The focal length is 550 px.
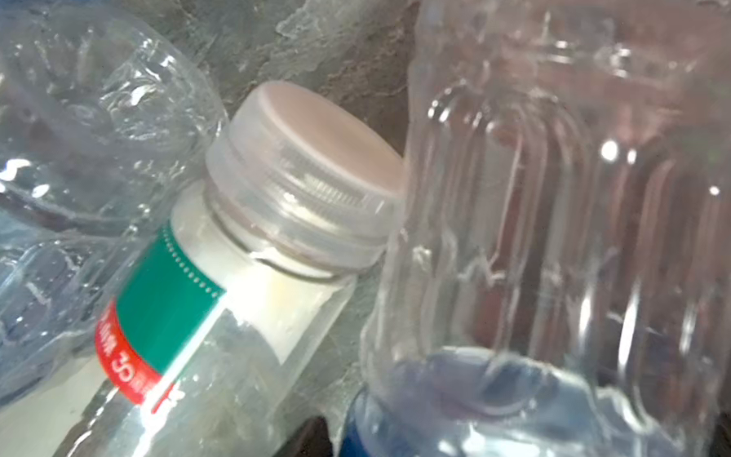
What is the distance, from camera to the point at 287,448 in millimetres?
97

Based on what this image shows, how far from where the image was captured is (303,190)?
10.9 centimetres

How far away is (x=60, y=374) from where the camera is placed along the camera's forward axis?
0.136m

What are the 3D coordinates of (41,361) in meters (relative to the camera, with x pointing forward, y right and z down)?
(0.143, -0.064, 0.024)

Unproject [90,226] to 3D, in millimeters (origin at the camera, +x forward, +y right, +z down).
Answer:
(134, -54, -2)

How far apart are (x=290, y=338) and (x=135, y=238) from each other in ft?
0.141

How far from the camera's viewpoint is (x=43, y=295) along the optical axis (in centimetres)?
14.3

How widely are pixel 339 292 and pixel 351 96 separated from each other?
0.174 feet

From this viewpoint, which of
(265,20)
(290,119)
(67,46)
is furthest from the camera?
(265,20)

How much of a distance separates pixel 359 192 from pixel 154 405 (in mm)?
53

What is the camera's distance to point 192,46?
173mm

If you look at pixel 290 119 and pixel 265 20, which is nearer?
pixel 290 119

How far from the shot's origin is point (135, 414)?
0.409 feet

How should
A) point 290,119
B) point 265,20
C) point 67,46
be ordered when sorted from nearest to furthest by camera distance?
point 290,119, point 67,46, point 265,20

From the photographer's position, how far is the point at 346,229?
11.4cm

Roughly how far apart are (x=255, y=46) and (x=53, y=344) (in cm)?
7.9

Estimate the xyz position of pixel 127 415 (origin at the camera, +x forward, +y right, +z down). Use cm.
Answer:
(12.5, -4.1, 3.1)

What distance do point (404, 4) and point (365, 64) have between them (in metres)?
0.018

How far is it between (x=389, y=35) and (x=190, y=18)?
0.063m

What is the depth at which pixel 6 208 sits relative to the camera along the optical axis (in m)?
0.126

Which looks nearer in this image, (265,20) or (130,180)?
(130,180)

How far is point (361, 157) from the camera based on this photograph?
11.5cm
